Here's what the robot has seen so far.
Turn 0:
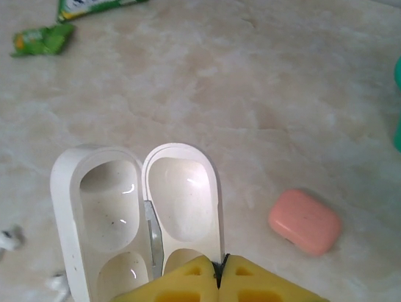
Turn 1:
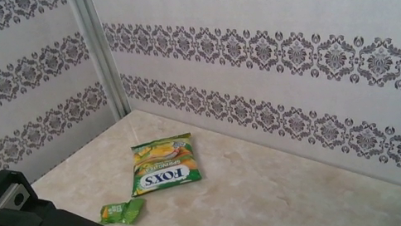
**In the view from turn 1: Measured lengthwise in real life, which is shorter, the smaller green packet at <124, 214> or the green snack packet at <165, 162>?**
the smaller green packet

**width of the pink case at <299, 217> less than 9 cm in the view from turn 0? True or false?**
true

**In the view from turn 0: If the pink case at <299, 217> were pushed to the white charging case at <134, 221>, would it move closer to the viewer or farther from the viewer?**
closer

